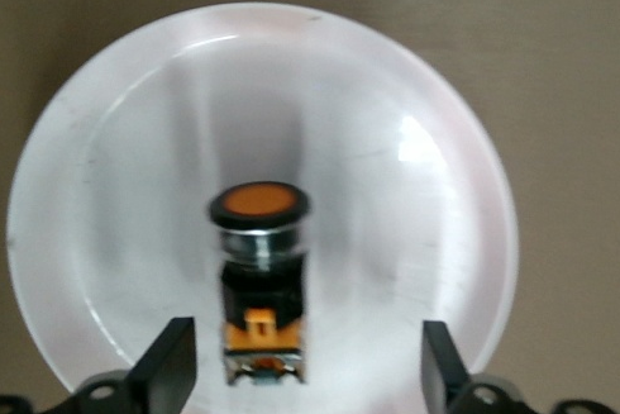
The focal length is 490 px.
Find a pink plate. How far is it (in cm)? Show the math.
Position in the image: (103, 174)
Edge pixels: (6, 234), (516, 234)
Apparent size = 516 - 6 = 510 px
True size: about 18.5 cm
Depth = focal length * true size / apparent size = 490 * 18.5 / 510 = 17.8 cm
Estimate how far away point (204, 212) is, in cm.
19.2
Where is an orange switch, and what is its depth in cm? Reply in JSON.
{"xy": [258, 282], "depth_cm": 16.2}
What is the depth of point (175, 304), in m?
0.199
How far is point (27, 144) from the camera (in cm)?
17.1
